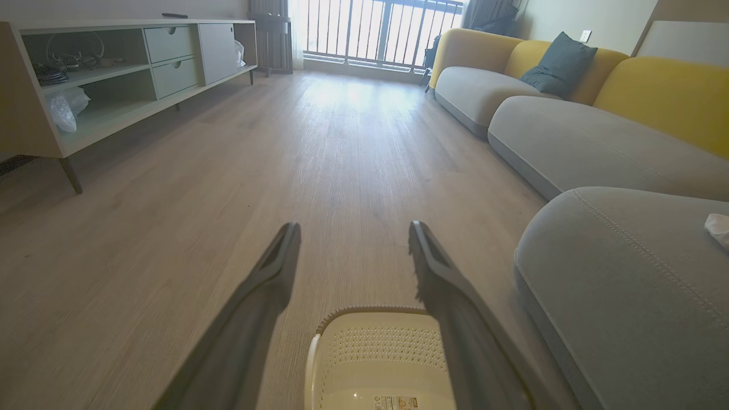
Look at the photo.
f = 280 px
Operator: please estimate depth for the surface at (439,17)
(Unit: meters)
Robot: About 3.352 meters from the camera.
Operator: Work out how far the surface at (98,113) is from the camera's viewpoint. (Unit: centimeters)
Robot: Its depth is about 105.6 centimeters.
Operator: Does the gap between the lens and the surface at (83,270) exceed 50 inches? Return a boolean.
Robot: false
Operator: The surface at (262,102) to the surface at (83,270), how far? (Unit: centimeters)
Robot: About 162.1 centimeters apart.
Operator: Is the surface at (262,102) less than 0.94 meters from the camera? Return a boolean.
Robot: false
